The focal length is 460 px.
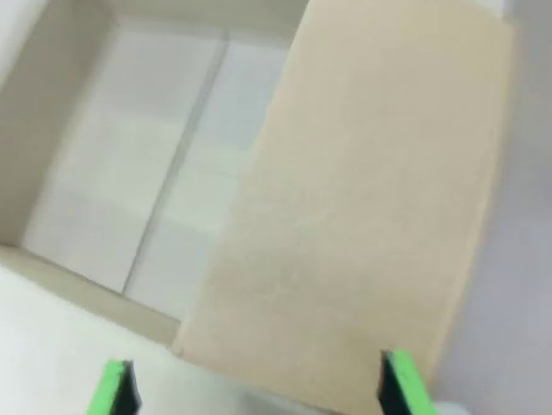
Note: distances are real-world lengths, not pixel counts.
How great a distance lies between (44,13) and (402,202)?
31.7 centimetres

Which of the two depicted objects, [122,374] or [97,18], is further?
[97,18]

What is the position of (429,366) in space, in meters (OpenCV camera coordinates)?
(0.078, 0.078, 0.210)

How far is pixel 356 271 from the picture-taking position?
208mm

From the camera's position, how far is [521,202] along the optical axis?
1.042ft

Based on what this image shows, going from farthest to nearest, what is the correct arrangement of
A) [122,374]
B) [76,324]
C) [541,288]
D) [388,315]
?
[541,288] > [76,324] > [388,315] > [122,374]

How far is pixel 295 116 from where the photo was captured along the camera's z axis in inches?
8.36

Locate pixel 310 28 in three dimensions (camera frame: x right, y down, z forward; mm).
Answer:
(19, -90, 218)

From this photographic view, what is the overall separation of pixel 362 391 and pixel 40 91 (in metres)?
0.341

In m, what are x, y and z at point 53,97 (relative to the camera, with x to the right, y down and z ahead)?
(-0.196, -0.101, 0.364)

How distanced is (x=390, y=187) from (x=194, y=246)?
0.186 metres

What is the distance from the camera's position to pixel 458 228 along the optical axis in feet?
0.715

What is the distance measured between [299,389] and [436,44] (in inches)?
7.48

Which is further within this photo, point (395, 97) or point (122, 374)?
point (395, 97)

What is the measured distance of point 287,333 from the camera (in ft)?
0.661

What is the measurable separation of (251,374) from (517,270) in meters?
0.226

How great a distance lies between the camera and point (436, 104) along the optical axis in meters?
0.222

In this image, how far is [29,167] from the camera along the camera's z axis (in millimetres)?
362

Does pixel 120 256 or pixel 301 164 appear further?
pixel 120 256

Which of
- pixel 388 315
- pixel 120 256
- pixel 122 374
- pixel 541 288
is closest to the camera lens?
pixel 122 374

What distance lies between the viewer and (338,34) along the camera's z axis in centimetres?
21.9

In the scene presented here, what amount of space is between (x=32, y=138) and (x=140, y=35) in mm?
142

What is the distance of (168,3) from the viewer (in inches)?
13.81
